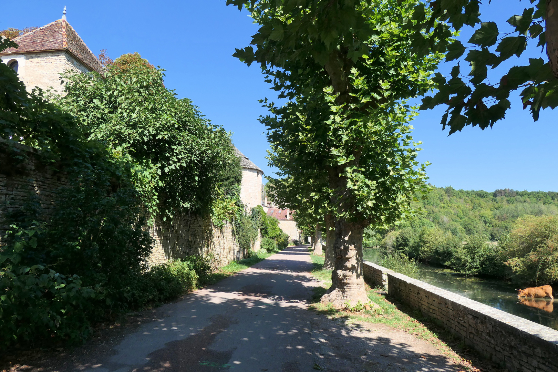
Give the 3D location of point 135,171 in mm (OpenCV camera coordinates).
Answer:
(-3464, -361, 7660)

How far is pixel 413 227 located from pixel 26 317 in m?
51.0

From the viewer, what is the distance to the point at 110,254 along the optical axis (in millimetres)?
5715

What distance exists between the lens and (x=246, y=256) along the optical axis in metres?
23.8

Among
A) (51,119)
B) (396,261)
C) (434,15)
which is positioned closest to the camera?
(434,15)

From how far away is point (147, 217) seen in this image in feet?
30.7

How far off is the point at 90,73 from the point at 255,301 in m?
8.42

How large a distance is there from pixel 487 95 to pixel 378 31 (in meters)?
4.62

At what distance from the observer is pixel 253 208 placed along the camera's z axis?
26156 millimetres

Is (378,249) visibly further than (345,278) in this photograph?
Yes

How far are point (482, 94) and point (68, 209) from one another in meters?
5.86

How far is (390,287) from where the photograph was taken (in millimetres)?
10539

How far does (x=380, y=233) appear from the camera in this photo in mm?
31188

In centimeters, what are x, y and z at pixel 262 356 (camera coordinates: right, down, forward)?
(-25, 261, 486)

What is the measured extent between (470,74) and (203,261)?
11957 millimetres

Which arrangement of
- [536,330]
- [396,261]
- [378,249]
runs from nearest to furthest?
[536,330]
[396,261]
[378,249]

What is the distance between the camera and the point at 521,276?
2034 cm

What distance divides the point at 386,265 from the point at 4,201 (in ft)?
53.5

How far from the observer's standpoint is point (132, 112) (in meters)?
8.82

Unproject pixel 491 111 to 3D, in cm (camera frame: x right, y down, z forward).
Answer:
(174, -61, 260)

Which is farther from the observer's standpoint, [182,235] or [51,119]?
[182,235]

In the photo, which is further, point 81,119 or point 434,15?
point 81,119

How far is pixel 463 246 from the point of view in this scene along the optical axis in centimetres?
2820
